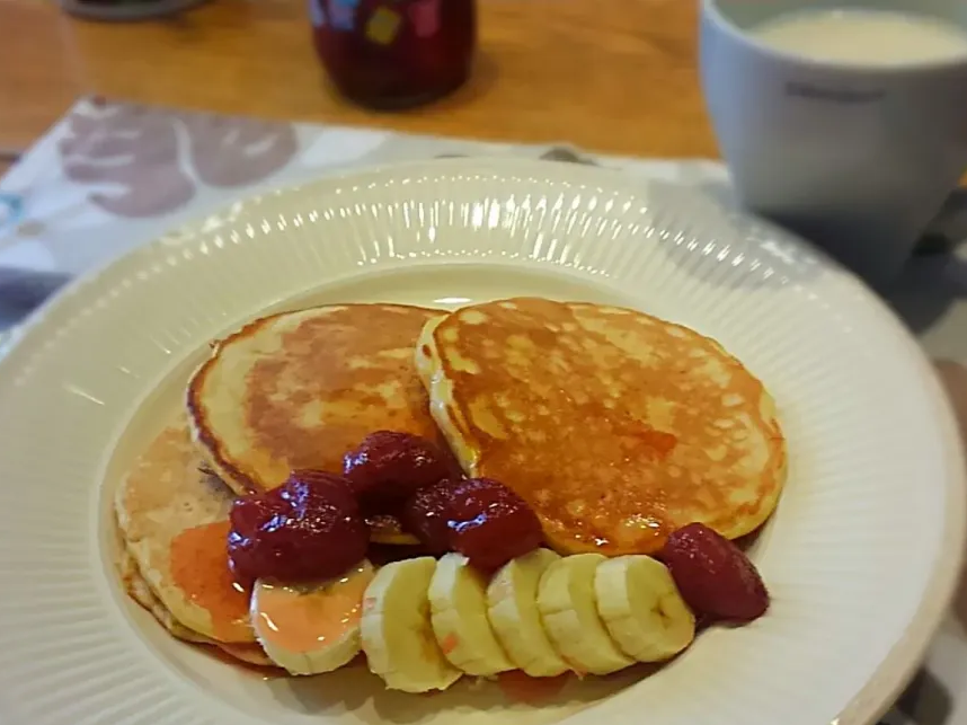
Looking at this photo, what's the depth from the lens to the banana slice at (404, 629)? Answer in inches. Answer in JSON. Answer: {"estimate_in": 13.7}
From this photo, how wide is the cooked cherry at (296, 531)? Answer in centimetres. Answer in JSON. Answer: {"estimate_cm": 3.2}
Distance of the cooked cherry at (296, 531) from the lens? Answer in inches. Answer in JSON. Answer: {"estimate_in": 14.1}
